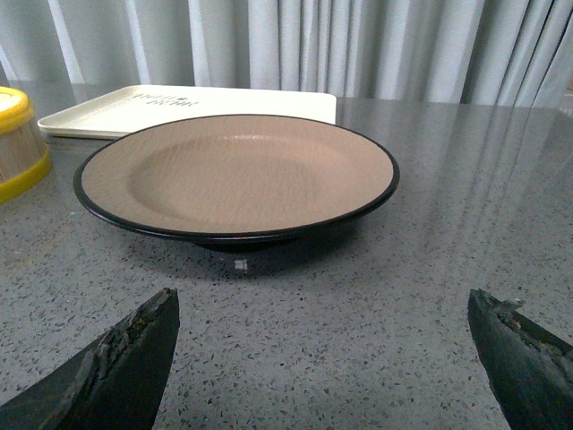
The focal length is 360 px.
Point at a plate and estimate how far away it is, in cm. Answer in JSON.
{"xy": [226, 179], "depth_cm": 29.8}
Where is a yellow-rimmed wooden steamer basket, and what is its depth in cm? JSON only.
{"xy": [24, 157], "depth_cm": 31.7}
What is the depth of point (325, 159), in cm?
30.8
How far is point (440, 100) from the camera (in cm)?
67.9
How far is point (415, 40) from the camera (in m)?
0.634
